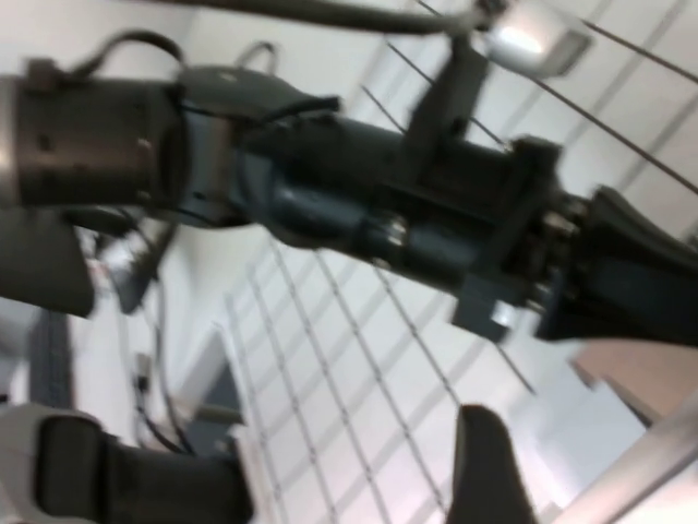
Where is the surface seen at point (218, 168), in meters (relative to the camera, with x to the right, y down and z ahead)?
(-0.055, -0.046, 0.283)

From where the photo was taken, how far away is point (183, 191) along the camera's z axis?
0.297 meters

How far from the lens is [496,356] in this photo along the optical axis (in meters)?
0.359

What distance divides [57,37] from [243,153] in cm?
103.2

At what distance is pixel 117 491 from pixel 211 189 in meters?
0.264

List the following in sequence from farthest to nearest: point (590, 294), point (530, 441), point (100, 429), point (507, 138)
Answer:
point (100, 429), point (507, 138), point (530, 441), point (590, 294)

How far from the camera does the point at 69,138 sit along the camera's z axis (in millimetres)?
291

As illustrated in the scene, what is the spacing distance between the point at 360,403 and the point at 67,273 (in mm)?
433

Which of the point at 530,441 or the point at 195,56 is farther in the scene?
the point at 195,56

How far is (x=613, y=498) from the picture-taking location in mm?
279

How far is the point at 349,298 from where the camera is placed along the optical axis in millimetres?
487

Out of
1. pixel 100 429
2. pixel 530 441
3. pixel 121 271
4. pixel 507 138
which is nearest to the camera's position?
pixel 530 441

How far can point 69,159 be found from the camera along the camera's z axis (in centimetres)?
29.3

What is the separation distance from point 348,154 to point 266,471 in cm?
32.7

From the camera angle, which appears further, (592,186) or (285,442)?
(285,442)

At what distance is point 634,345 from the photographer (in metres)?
0.290

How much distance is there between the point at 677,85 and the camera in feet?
1.048

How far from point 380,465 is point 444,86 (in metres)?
0.250

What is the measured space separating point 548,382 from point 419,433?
0.094 metres

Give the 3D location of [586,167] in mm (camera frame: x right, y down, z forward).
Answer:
(125, -57, 349)

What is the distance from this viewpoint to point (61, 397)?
1.008 meters

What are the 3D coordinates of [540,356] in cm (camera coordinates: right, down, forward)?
(9.8, 4.1, 33.5)

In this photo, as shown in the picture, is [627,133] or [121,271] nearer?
[627,133]
